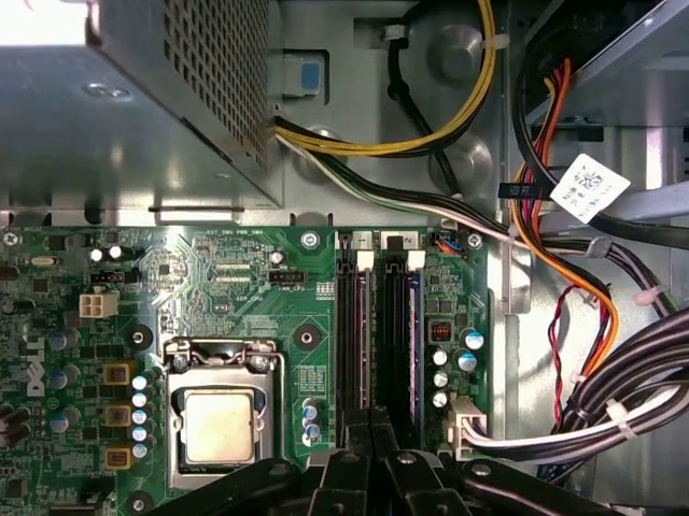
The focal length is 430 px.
> Range to the motherboard near (214, 312)? I need it in mm.
188 millimetres.
> Range to the point at (550, 491)? I need it in mm.
94 millimetres.
> Range to the point at (621, 54)? I need it in mm.
127 millimetres.
> Range to the point at (687, 262)? I need it in mm.
143 millimetres.
> Range to the point at (633, 43)? I need it in mm.
121 millimetres.
